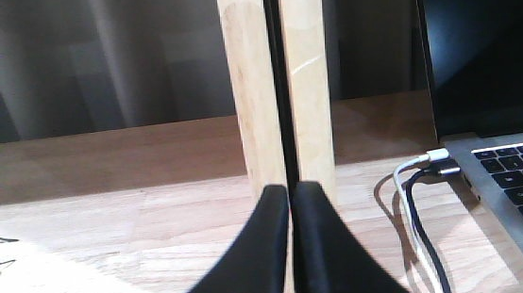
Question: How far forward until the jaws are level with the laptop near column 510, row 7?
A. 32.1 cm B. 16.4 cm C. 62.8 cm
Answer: A

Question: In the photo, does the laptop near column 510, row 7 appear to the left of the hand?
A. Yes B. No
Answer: B

